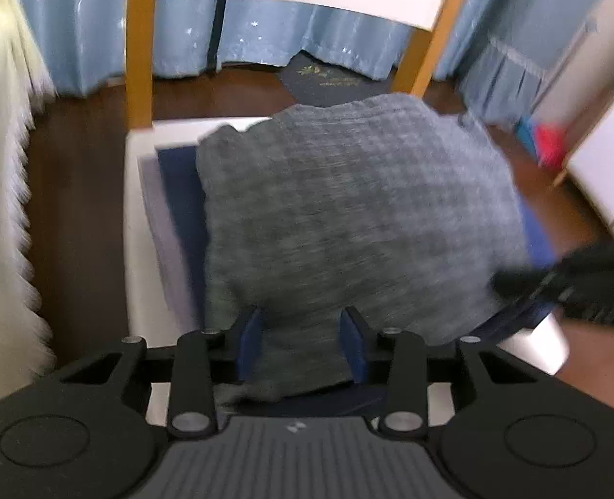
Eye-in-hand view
> Which is farther from the spot the photo was taken from, the point at x=393, y=200 or the point at x=542, y=179? Answer in JSON.
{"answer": "point at x=542, y=179"}
> What's the distance from my viewpoint to the point at x=559, y=355 in centimeters? Answer in JSON.
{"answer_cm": 31.8}
> What is the Euclidean distance between the point at x=393, y=200 and the point at x=98, y=237 in centimeters? Answer in JSON.
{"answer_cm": 70.2}
> I'd like the distance from the camera to the point at x=540, y=359. Give it in centimeters. Answer in JSON.
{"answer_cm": 30.4}
> The point at x=390, y=59 is how far from the camera in centimeters? Answer in JSON.
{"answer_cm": 134.8}
> Tell me the distance from the viewpoint to the point at x=388, y=100. Give it in centimeters. Answer in JSON.
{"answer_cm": 26.6}
